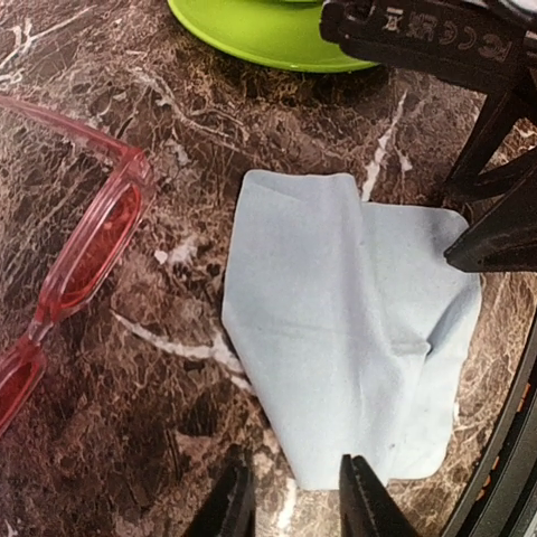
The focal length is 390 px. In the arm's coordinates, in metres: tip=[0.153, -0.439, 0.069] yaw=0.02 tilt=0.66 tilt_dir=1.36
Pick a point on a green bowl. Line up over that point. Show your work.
Green bowl: pixel (267, 33)
Spot straight below the gripper: (274, 435)
Offset right in the image ≈ -0.003 m
Offset up in the image ≈ 0.196 m
Image right, in the arm's axes = (cos(yaw), sin(yaw)) = (cos(0.02), sin(0.02)) = (1.000, 0.020)
Image up, in the arm's axes = (-sin(yaw), cos(yaw)) = (-0.020, 1.000)
Move = offset right * image right + offset up * image up = -0.003 * (1.000, 0.020) + 0.196 * (-0.020, 1.000) = (-0.007, 0.196) m
Goal = tip + move = (0.153, -0.439) + (-0.007, 0.196) = (0.146, -0.243) m
Length of the move = sqrt((-0.007)^2 + 0.196^2) = 0.196 m
Lined up before moving (within 0.02 m)? 0.196 >= 0.02, so no
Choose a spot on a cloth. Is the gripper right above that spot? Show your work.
Cloth: pixel (349, 318)
Spot straight below the gripper: (274, 435)
Offset right in the image ≈ 0.032 m
Offset up in the image ≈ 0.047 m
Image right, in the arm's axes = (cos(yaw), sin(yaw)) = (cos(0.02), sin(0.02)) = (1.000, 0.020)
Image up, in the arm's axes = (-sin(yaw), cos(yaw)) = (-0.020, 1.000)
Move = offset right * image right + offset up * image up = 0.032 * (1.000, 0.020) + 0.047 * (-0.020, 1.000) = (0.031, 0.048) m
Goal = tip + move = (0.153, -0.439) + (0.031, 0.048) = (0.184, -0.391) m
Length of the move = sqrt(0.031^2 + 0.048^2) = 0.057 m
Lined up (within 0.02 m)? 0.057 >= 0.02, so no
